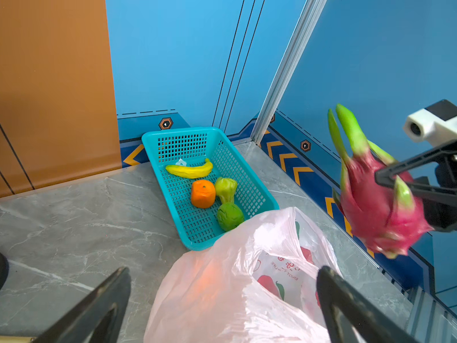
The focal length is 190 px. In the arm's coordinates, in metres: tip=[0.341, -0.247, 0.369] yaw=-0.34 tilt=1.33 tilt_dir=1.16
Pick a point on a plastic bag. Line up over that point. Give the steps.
Plastic bag: at (212, 304)
Where the gripper would land: below the image
Error right in the image ≈ 0.029 m
Error up in the image ≈ 0.031 m
Image right, in the arm's axes = (cos(yaw), sin(yaw)) = (cos(-0.34), sin(-0.34)) = (0.943, -0.333)
Image up, in the arm's axes = (-sin(yaw), cos(yaw)) = (0.333, 0.943)
Move = error right × image right + error up × image up = 0.029 × (0.943, -0.333) + 0.031 × (0.333, 0.943) = (0.038, 0.020) m
Target = tip + move = (0.341, -0.247) + (0.038, 0.020) = (0.379, -0.227) m
Distance to move = √(0.038² + 0.020²) = 0.043 m
Already lined up (within 0.02 m)? 0.043 ≥ 0.02, so no
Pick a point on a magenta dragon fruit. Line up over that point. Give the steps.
Magenta dragon fruit: at (382, 212)
Where the gripper would land: below the image
Error right in the image ≈ 0.206 m
Error up in the image ≈ 0.099 m
Image right, in the arm's axes = (cos(yaw), sin(yaw)) = (cos(-0.34), sin(-0.34)) = (0.943, -0.333)
Image up, in the arm's axes = (-sin(yaw), cos(yaw)) = (0.333, 0.943)
Move = error right × image right + error up × image up = 0.206 × (0.943, -0.333) + 0.099 × (0.333, 0.943) = (0.227, 0.025) m
Target = tip + move = (0.341, -0.247) + (0.227, 0.025) = (0.568, -0.222) m
Distance to move = √(0.227² + 0.025²) = 0.228 m
Already lined up (within 0.02 m)? 0.228 ≥ 0.02, so no
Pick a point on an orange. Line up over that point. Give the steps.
Orange: at (203, 189)
Where the gripper would land: below the image
Error right in the image ≈ 0.030 m
Error up in the image ≈ 0.329 m
Image right, in the arm's axes = (cos(yaw), sin(yaw)) = (cos(-0.34), sin(-0.34)) = (0.943, -0.333)
Image up, in the arm's axes = (-sin(yaw), cos(yaw)) = (0.333, 0.943)
Move = error right × image right + error up × image up = 0.030 × (0.943, -0.333) + 0.329 × (0.333, 0.943) = (0.138, 0.300) m
Target = tip + move = (0.341, -0.247) + (0.138, 0.300) = (0.479, 0.053) m
Distance to move = √(0.138² + 0.300²) = 0.330 m
Already lined up (within 0.02 m)? 0.330 ≥ 0.02, so no
